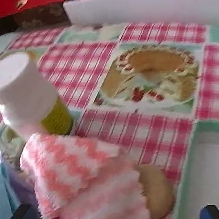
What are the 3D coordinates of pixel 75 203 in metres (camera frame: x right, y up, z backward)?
(-0.023, -0.064, -0.153)

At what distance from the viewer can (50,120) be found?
210 mm

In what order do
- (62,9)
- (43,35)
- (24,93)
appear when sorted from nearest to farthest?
1. (24,93)
2. (43,35)
3. (62,9)

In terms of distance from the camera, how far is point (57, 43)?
387 millimetres

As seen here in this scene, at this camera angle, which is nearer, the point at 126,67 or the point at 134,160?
the point at 134,160

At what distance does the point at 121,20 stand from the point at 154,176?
32.7 cm

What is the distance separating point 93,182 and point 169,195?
61 mm

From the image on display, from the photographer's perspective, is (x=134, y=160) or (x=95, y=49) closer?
(x=134, y=160)

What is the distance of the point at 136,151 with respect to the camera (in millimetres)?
219

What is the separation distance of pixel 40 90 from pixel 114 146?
0.267ft

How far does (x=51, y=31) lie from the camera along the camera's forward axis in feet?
1.40

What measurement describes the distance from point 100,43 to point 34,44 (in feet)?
0.47

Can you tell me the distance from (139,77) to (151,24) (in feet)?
0.39

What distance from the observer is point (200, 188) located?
173 millimetres

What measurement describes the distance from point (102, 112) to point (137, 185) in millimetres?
110

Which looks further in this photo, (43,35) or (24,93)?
(43,35)

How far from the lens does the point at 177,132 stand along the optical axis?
218 millimetres

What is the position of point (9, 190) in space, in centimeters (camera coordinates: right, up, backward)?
(-8.5, -6.6, -18.1)

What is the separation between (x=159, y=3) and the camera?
37.0 cm

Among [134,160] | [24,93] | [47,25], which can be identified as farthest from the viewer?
[47,25]

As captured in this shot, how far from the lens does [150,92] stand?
0.26 meters

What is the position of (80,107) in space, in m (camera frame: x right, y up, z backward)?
(-0.034, 0.003, -0.278)

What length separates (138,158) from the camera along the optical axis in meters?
0.21
